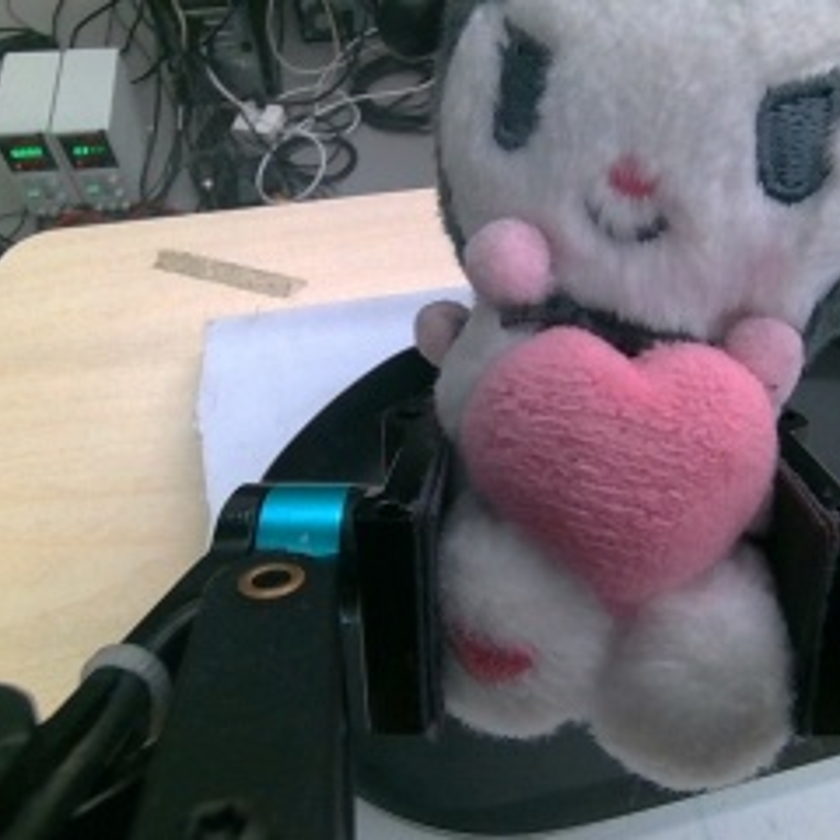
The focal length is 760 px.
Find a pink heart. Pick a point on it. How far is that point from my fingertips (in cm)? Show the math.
Where the fingertips would meet: at (579, 470), depth ≈ 11.4 cm
Pink heart: at (621, 446), depth ≈ 7.7 cm
Ahead = object depth − fingertip depth = 7.7 − 11.4 = -3.7 cm
Right of the fingertips ≈ 0.1 cm
Down from the fingertips ≈ -0.5 cm
Distance = √(ahead² + right² + down²) = √((-3.7)² + 0.1² + (-0.5)²) = 3.7 cm
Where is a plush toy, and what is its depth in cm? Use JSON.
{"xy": [691, 148], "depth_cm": 7.9}
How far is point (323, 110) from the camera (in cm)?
147.9
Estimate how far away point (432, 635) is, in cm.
8.2
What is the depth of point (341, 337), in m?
0.305
